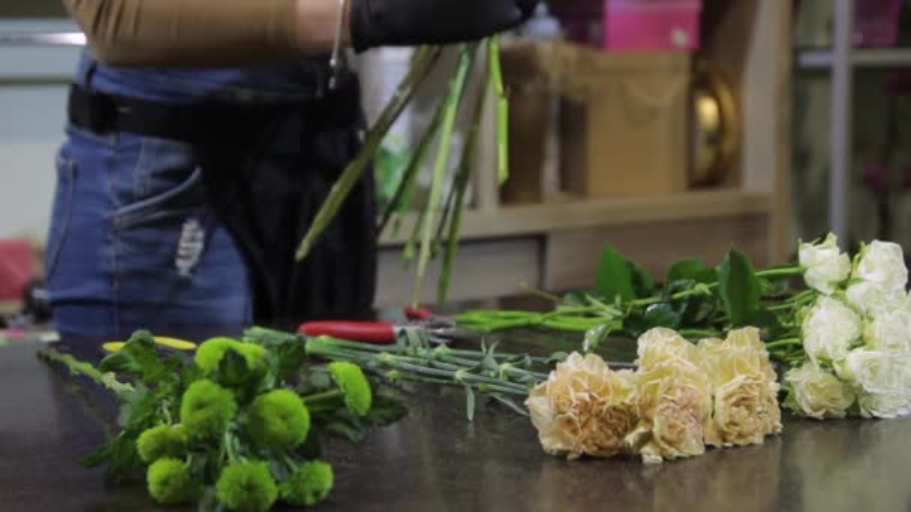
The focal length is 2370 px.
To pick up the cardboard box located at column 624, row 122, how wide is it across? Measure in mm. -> About 207mm across.
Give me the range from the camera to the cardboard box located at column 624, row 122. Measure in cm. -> Its depth is about 382cm.
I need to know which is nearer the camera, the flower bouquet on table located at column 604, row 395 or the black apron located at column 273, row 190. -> The flower bouquet on table, it seems.
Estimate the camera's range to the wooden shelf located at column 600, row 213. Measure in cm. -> Somewhere near 373cm.
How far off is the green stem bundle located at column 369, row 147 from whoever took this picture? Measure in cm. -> Somewhere near 244cm.
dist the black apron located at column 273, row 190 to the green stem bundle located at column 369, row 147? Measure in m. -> Approximately 0.15m.
